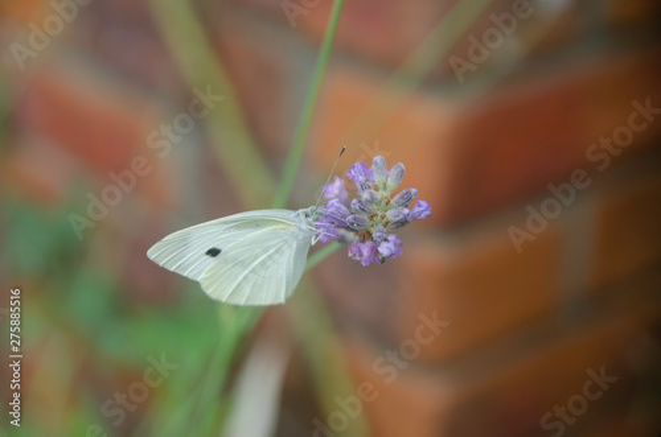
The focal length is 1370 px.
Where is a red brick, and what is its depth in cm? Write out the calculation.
Pixel: (476, 288)
Edges: (394, 314), (559, 266)
Span in pixels = sqrt((559 - 394)^2 + (314 - 266)^2) = 172 px
Real span: about 10.0 cm
Distance from the camera = focal length * real span / span in pixels = 1370 * 10.0 / 172 = 79.7 cm
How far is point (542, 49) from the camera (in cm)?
75.2
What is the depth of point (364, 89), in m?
0.748
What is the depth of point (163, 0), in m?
0.850
